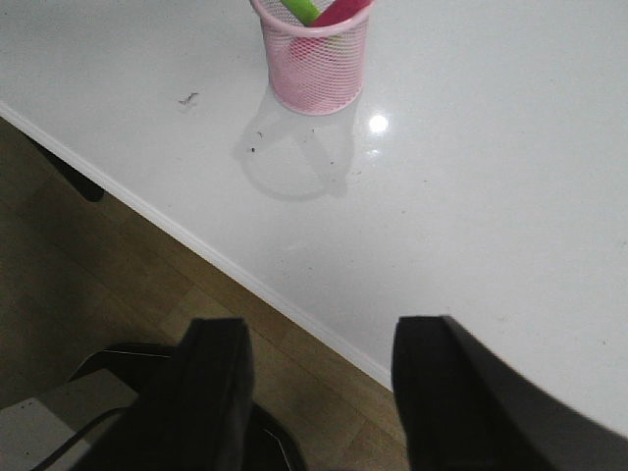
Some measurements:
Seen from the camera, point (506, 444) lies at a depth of seventy-three millimetres.
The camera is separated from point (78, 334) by one thousand one hundred seventy millimetres.
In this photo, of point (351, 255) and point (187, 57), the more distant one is point (187, 57).
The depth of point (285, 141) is three hundred ninety-five millimetres.
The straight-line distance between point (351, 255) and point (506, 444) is two hundred eighty-six millimetres.
